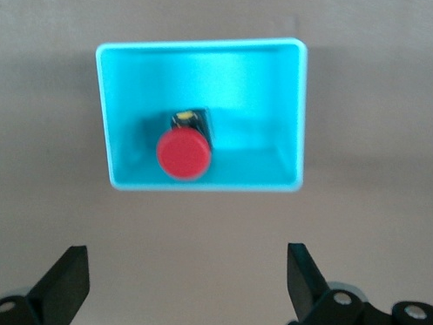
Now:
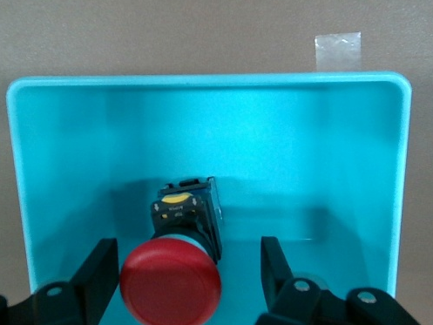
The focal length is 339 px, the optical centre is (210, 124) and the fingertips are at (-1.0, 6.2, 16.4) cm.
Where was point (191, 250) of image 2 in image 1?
[194, 133]
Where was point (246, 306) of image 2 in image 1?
[227, 175]
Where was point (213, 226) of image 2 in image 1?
[207, 131]
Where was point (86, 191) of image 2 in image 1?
[130, 114]
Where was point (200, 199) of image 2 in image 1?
[200, 116]
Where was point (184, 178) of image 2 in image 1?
[189, 109]
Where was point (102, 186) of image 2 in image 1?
[138, 114]
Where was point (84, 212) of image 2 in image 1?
[129, 126]
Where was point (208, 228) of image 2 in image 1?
[204, 130]
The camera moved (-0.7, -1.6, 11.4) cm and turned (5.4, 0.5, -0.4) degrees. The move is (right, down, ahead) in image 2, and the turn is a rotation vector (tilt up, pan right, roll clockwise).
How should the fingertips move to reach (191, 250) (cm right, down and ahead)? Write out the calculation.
Match in image 1: (194, 133)
Lens distortion: small
With the camera's turn undone = (194, 133) rotated by (-5.4, -0.5, 0.4) degrees = (191, 165)
Parallax in y = 165 − 250 = -85 px
Pixels from centre = 165 − 124 = 41 px
Depth = (focal length × move down − pixels from centre × move ahead) ÷ parallax = (339 × (-1.6) − 41 × 11.4) ÷ (-85) = (-542.4 − 467.4) ÷ (-85) = -1009.8 ÷ (-85) = 11.9 cm
Right of the camera = (x − centre x) × depth ÷ focal length = (191 − 210) × 11.9 ÷ 339 = -0.7 cm
Down from the camera = (y − centre y) × depth ÷ focal length = (250 − 124) × 11.9 ÷ 339 = 4.4 cm
From the fingertips = (right, down, depth) − fingertips = (-0.7, 4.4, 11.9) − (-1.0, 6.2, 16.4) = (0.3, -1.8, -4.5) cm
Would the fingertips close on that exact spot? no
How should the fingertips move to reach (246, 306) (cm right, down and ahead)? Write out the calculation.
Match in image 1: (227, 175)
Lens distortion: small
With the camera's turn undone = (227, 175) rotated by (-5.4, -0.5, 0.4) degrees = (224, 208)
Parallax in y = 208 − 306 = -98 px
Pixels from centre = 208 − 124 = 84 px
Depth = (focal length × move down − pixels from centre × move ahead) ÷ parallax = (339 × (-1.6) − 84 × 11.4) ÷ (-98) = (-542.4 − 957.6) ÷ (-98) = -1500 ÷ (-98) = 15.3 cm
Right of the camera = (x − centre x) × depth ÷ focal length = (246 − 210) × 15.3 ÷ 339 = 1.6 cm
Down from the camera = (y − centre y) × depth ÷ focal length = (306 − 124) × 15.3 ÷ 339 = 8.2 cm
From the fingertips = (right, down, depth) − fingertips = (1.6, 8.2, 15.3) − (-1.0, 6.2, 16.4) = (2.6, 2.0, -1.1) cm
Would the fingertips close on that exact spot? no
